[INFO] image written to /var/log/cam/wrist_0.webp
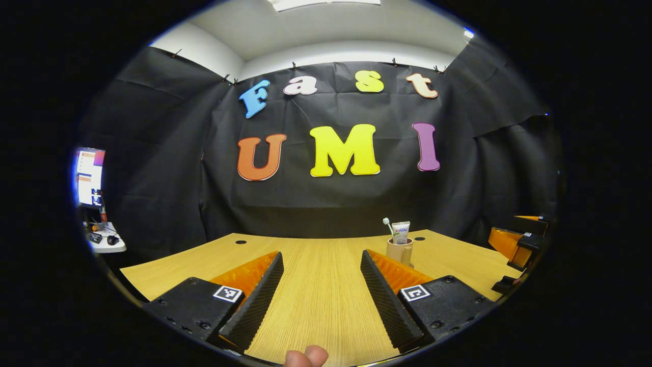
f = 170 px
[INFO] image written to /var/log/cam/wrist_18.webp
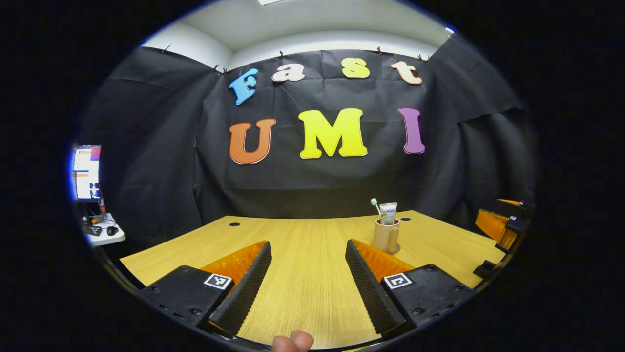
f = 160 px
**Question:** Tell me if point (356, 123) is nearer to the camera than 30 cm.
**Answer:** No

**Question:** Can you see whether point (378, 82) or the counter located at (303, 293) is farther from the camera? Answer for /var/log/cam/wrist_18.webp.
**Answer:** Point (378, 82)

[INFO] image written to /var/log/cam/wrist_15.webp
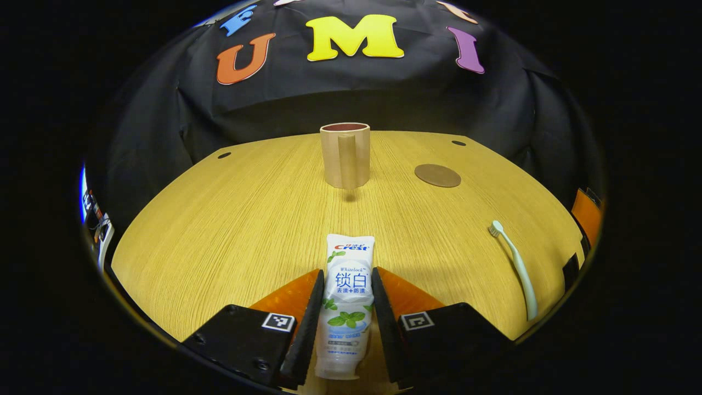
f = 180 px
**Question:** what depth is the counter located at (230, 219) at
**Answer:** ~23.2 cm

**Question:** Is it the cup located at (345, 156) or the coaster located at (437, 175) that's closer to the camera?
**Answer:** The cup

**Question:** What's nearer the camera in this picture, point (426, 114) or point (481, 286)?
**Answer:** Point (481, 286)

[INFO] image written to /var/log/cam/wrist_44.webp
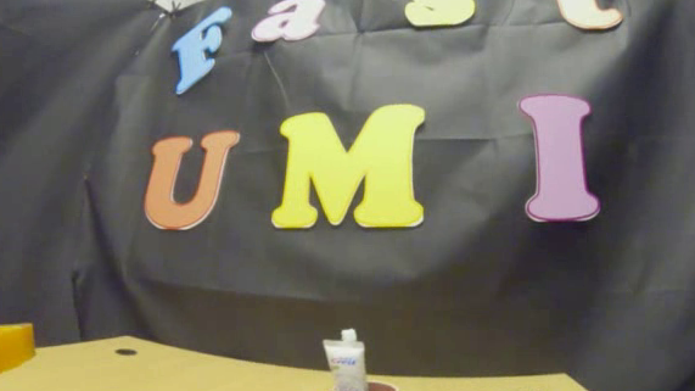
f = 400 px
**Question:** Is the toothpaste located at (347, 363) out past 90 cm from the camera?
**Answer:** No

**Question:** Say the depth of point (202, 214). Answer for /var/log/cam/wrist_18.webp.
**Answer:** ~65.2 cm

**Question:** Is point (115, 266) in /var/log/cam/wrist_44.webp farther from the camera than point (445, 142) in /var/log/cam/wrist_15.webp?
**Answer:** Yes

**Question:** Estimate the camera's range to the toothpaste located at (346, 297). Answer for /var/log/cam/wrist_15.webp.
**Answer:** ~11.4 cm

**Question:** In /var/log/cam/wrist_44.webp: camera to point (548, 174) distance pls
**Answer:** ~72.1 cm

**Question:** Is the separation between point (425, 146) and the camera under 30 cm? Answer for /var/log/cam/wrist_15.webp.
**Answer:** No

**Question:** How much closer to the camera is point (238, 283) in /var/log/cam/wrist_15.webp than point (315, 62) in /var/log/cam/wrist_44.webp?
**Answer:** 89.5 cm

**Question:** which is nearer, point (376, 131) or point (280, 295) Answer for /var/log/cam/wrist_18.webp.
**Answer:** Point (280, 295)

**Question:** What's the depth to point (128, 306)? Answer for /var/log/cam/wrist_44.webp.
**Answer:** ~99.7 cm

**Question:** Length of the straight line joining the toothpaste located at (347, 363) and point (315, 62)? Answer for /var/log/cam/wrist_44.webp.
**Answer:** ~90.6 cm

